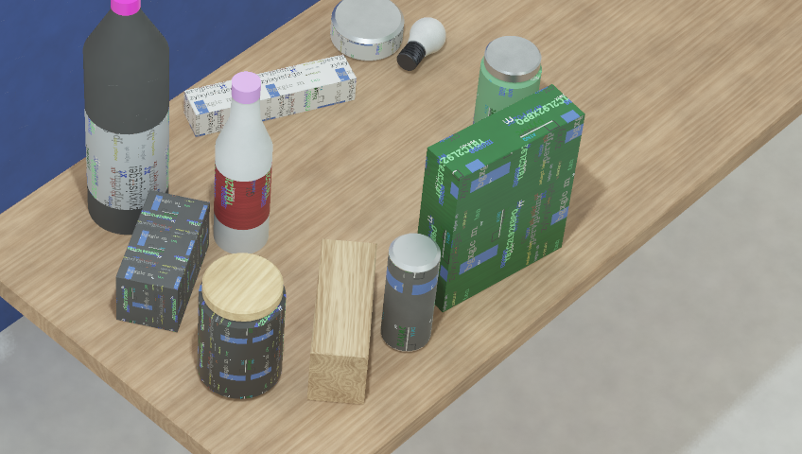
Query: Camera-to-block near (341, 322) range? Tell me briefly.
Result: About 2.52 m.
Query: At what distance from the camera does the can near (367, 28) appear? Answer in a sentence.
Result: The depth is 2.88 m.
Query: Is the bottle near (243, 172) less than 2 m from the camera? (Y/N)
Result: N
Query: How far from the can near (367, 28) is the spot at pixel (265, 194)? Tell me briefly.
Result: Approximately 0.34 m.
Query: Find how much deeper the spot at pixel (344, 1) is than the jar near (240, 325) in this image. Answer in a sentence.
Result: It's 0.45 m farther away.
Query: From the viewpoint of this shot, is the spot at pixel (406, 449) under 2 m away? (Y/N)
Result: N
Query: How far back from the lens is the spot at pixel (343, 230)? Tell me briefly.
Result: Depth: 2.71 m.
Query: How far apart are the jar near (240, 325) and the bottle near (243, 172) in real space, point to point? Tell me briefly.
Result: Around 0.20 m, point to point.
